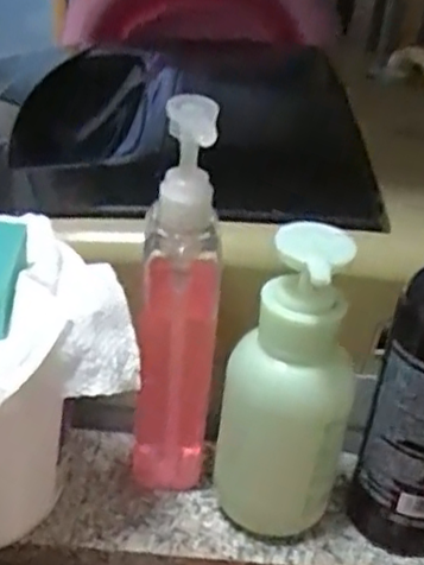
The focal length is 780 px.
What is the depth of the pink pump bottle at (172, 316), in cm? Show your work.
Edge pixels: (194, 94), (165, 489)
Actual size ≈ 24.0 cm
Size in pixels = √((194 − 165)² + (489 − 94)²) = 396 px
Distance = focal length × actual size / size in pixels = 780 × 24.0 / 396 = 47.3 cm
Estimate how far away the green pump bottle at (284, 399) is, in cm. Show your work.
Edge pixels: (312, 222), (268, 536)
Actual size ≈ 18.5 cm
Size in pixels = √((312 − 268)² + (536 − 222)²) = 317 px
Distance = focal length × actual size / size in pixels = 780 × 18.5 / 317 = 45.5 cm
